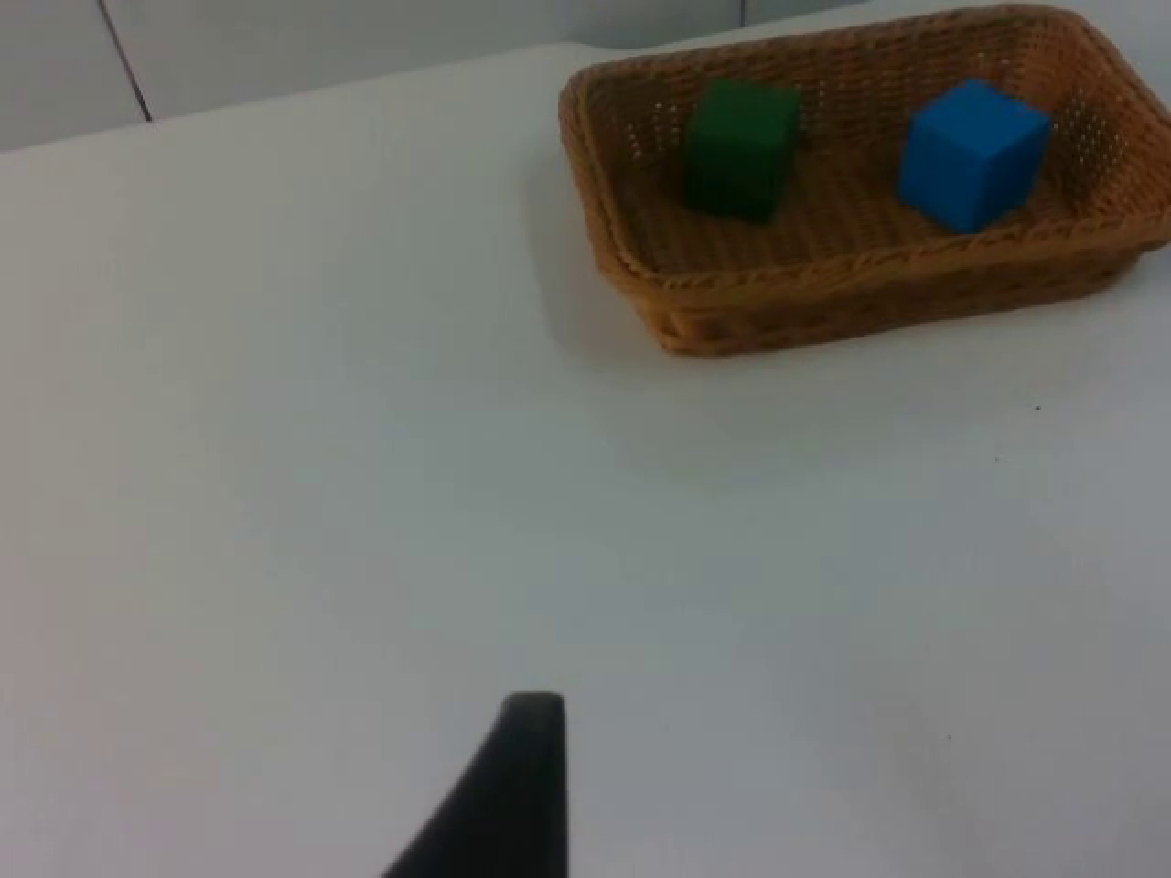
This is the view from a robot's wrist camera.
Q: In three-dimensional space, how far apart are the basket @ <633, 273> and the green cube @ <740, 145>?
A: 12 centimetres
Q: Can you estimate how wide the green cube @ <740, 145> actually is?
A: 6 centimetres
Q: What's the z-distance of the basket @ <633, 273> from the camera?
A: 50 centimetres
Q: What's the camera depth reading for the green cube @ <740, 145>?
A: 56 centimetres
